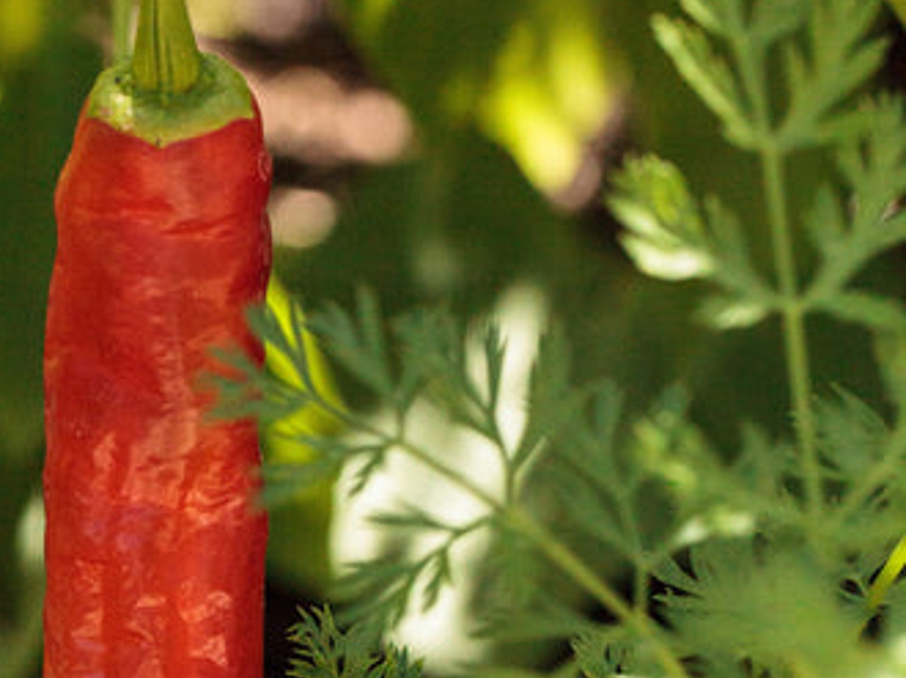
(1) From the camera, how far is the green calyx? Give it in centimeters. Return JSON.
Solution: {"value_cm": 37.9}
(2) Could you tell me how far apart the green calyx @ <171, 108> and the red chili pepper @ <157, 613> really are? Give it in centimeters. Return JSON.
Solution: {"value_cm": 5.9}
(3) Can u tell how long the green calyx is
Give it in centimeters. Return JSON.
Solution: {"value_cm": 1.7}
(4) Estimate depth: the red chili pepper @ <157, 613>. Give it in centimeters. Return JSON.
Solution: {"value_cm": 40.2}
